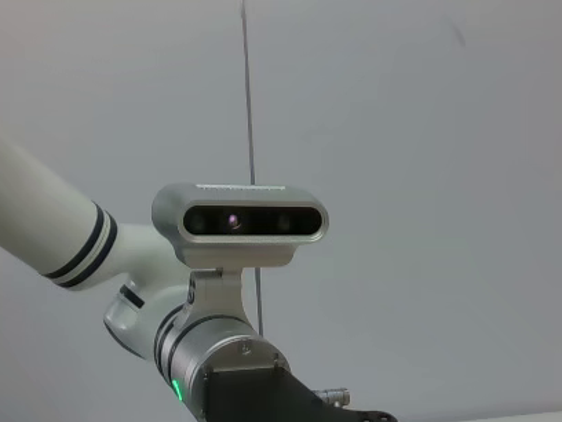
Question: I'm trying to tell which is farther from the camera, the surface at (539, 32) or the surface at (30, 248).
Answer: the surface at (539, 32)

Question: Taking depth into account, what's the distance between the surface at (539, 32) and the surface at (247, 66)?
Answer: 0.332 metres

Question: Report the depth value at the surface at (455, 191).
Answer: 0.921 metres

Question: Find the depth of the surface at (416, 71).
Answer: 0.907 metres

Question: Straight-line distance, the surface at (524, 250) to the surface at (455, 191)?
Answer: 0.108 metres

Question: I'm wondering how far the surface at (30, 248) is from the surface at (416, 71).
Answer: 0.515 metres

